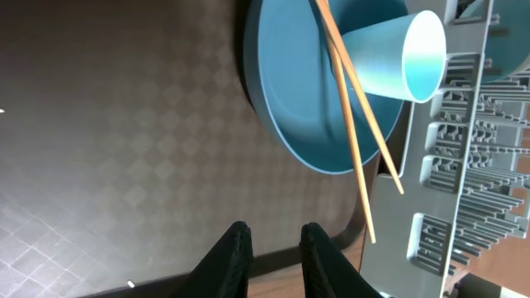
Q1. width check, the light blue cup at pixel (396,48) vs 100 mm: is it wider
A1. no

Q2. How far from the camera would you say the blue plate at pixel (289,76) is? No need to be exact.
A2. 269 mm

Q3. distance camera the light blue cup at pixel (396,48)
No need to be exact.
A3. 232 mm

